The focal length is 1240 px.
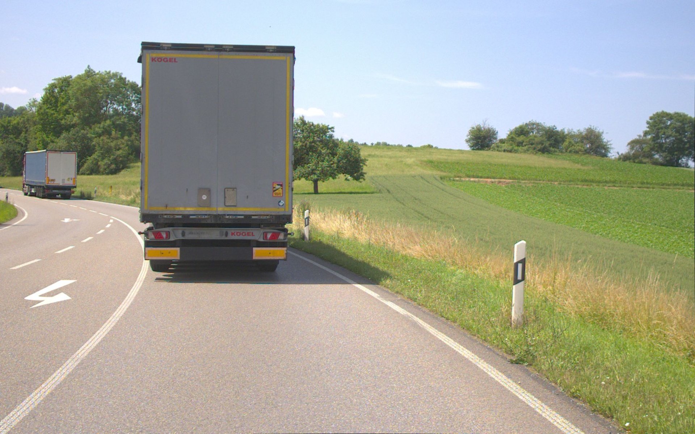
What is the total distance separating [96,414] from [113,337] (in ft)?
14.7

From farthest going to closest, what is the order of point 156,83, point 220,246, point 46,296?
1. point 220,246
2. point 156,83
3. point 46,296

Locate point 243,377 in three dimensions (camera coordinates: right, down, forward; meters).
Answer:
(-0.85, 1.36, 10.33)

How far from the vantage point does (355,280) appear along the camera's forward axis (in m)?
21.3

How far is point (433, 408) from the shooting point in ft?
29.3

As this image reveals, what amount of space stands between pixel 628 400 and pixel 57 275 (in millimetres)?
14891

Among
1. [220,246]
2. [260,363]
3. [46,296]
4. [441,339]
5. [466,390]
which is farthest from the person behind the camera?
[220,246]

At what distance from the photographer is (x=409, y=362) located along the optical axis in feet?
37.0

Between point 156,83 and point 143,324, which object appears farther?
point 156,83

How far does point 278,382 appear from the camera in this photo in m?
10.1

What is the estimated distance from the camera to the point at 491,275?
71.4 feet

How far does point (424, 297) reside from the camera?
17.7m

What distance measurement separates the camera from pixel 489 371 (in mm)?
10763

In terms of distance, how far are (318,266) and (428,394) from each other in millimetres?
15598

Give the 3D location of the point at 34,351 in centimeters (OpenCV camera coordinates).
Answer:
(-297, 132, 1186)

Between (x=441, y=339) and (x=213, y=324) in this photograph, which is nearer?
(x=441, y=339)

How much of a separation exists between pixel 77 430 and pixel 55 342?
4.68 m

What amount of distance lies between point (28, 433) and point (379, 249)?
68.9 feet

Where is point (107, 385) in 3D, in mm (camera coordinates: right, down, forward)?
(-1886, 1365, 9854)

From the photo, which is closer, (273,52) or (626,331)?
(626,331)

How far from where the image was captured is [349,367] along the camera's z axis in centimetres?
1102

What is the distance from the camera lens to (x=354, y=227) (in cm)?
3661

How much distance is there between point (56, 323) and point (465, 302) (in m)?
5.37
